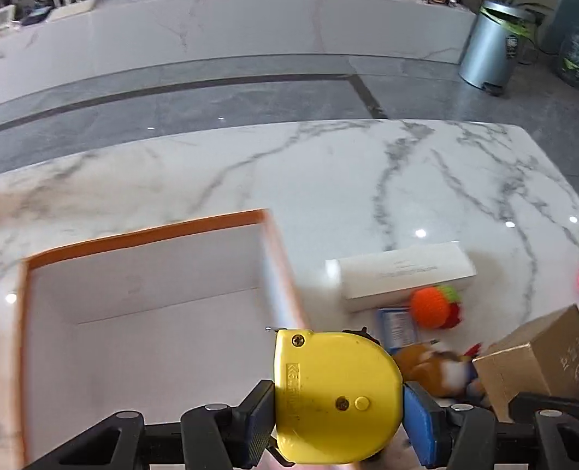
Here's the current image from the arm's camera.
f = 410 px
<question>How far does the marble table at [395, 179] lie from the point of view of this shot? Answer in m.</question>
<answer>0.546</answer>
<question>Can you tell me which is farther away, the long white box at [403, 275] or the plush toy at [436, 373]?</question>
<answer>long white box</answer>
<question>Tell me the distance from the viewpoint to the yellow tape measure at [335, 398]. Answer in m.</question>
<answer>0.130</answer>
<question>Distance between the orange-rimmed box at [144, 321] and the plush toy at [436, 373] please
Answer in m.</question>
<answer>0.275</answer>
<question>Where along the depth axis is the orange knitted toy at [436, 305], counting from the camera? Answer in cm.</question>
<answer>37.5</answer>
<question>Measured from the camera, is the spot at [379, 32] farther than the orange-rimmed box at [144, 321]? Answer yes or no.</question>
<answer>Yes</answer>
